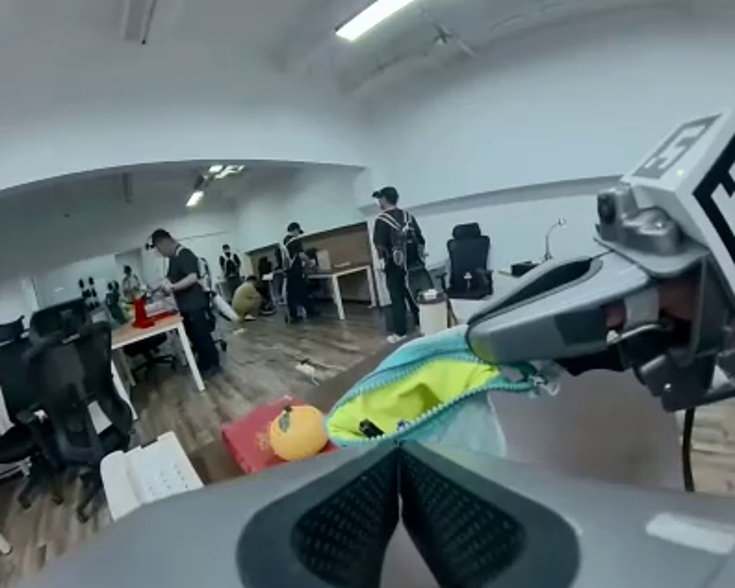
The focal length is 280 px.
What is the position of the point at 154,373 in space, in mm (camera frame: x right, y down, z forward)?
(-2836, 1012, 3213)

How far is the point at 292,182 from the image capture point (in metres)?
5.14

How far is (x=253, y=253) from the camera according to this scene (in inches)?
238.09

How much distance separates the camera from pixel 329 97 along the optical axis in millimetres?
3293

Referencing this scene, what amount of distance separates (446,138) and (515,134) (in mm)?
820

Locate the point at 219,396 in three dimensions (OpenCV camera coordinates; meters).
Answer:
(-1.417, 0.948, 2.440)

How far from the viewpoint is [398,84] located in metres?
3.20

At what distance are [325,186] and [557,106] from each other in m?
3.54

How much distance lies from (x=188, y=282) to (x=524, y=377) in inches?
131.64

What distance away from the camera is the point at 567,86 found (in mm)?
1957

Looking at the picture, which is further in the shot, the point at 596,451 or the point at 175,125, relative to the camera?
the point at 175,125

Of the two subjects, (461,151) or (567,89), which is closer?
(567,89)

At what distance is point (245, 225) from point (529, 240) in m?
5.71

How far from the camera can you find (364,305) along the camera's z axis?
16.430 feet

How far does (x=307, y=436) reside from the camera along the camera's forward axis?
40.9cm

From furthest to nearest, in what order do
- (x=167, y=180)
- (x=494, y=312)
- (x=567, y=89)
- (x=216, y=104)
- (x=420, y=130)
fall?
(x=167, y=180) → (x=420, y=130) → (x=216, y=104) → (x=567, y=89) → (x=494, y=312)

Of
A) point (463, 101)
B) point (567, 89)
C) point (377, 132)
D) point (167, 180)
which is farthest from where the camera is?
point (167, 180)

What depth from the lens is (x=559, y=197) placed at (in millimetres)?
2385

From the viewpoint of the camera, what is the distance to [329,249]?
509.9 centimetres

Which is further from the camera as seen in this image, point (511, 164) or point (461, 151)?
point (461, 151)

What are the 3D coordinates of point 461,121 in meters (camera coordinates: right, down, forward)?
(1.025, -1.998, 2.820)

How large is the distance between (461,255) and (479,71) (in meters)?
2.13

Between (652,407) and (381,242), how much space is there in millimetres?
2599
